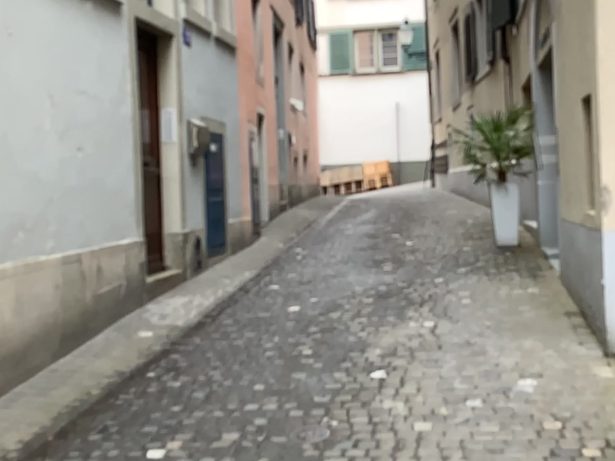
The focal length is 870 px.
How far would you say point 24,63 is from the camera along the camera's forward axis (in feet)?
16.4

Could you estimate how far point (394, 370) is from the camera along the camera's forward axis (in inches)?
190

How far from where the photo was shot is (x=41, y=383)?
4.90 metres

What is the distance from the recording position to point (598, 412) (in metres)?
3.99

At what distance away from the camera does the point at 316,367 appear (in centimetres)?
502

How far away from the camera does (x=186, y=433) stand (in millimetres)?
4066
